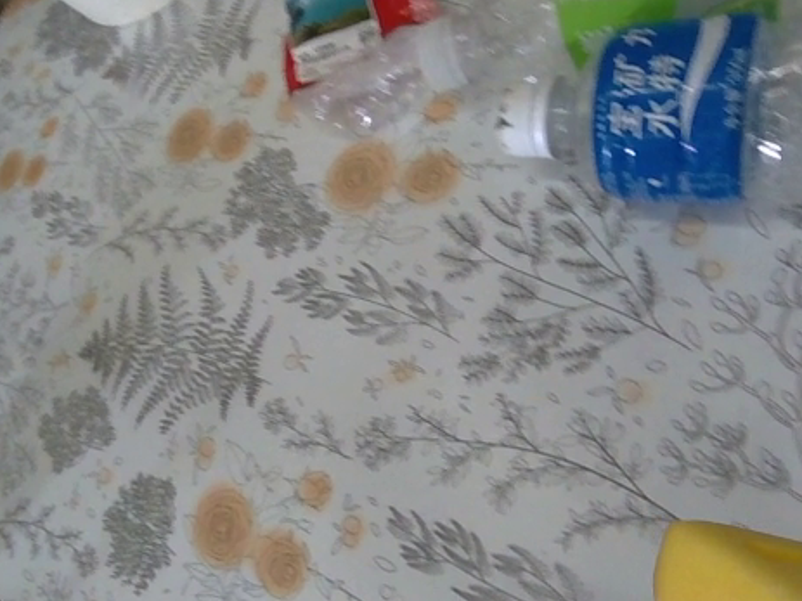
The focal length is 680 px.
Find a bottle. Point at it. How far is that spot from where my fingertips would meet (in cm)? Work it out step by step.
Where the fingertips would meet: pixel (321, 560), depth ≈ 9.3 cm
Bottle: pixel (730, 108), depth ≈ 20.9 cm
Ahead = object depth − fingertip depth = 20.9 − 9.3 = 11.6 cm
Right of the fingertips ≈ 12.9 cm
Down from the fingertips ≈ -9.6 cm
Straight-line distance = √(ahead² + right² + down²) = √(11.6² + 12.9² + (-9.6)²) = 19.8 cm
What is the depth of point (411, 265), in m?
0.326
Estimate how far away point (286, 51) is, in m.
0.365
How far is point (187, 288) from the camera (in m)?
0.407
